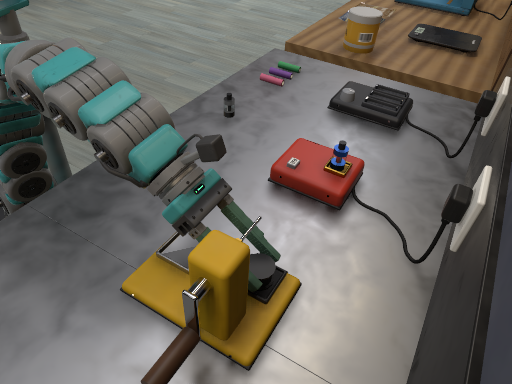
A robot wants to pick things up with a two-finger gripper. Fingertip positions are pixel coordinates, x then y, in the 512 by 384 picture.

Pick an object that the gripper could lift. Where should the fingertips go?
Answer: [[219, 106], [239, 107]]

